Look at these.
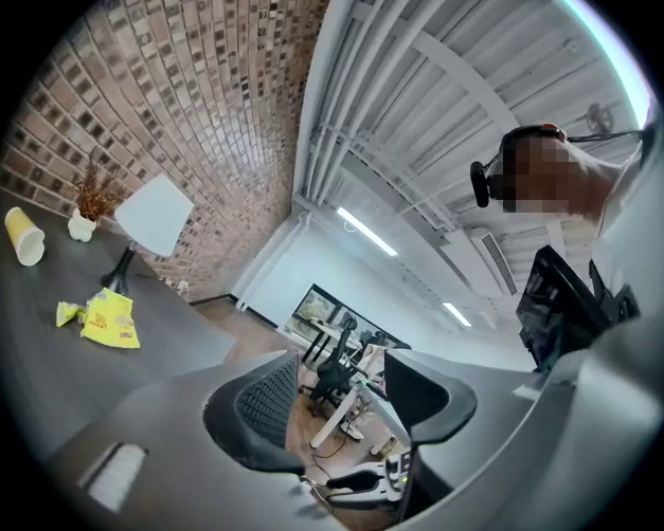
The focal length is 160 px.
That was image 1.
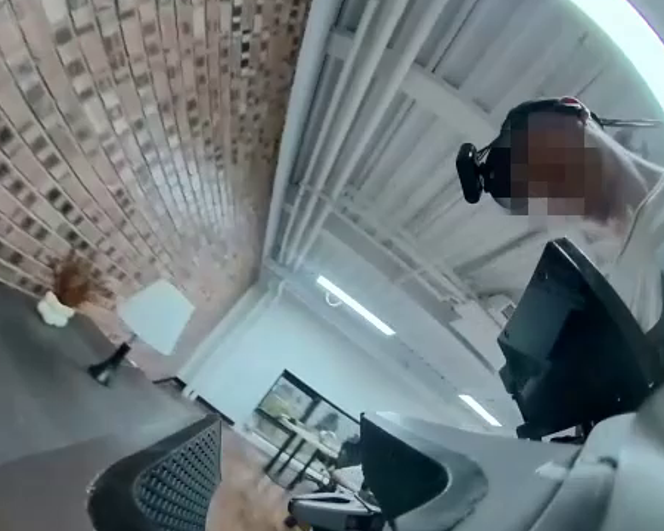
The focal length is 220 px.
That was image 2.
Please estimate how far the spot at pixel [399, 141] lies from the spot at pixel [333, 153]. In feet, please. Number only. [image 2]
1.9
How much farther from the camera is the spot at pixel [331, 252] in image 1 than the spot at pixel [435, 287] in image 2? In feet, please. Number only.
4.5
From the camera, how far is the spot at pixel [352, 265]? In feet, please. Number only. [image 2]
10.5
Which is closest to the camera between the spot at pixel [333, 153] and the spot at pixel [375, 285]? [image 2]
spot at pixel [333, 153]
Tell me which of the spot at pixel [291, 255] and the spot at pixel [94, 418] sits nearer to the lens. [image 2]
spot at pixel [94, 418]
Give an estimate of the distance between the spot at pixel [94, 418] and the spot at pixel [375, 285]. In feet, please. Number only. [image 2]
10.4
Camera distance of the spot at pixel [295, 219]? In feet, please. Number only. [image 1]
11.8
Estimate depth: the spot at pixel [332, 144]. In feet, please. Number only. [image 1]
5.1
